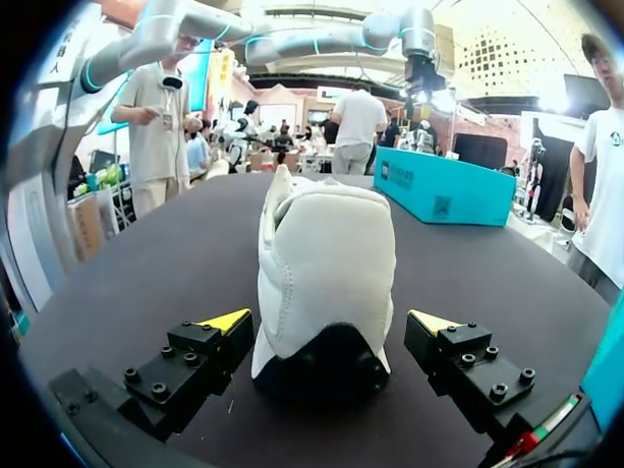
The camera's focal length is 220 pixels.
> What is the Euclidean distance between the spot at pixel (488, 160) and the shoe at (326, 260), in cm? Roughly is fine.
606
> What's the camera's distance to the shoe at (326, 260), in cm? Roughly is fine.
7
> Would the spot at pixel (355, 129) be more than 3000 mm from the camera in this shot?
No.
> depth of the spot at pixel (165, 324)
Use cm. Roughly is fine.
15
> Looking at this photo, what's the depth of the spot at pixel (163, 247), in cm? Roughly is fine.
28
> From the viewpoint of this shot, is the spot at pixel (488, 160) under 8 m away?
Yes.
